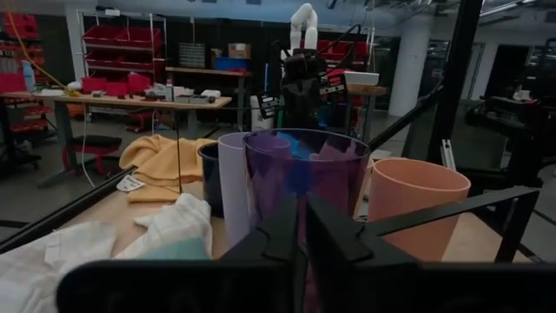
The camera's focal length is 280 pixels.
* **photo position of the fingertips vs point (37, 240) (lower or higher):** higher
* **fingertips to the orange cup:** 21.8 cm
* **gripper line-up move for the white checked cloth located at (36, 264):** left 30.6 cm, then down 18.0 cm
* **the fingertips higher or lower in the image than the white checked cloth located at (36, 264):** higher
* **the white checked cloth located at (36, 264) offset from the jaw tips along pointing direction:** 17.6 cm
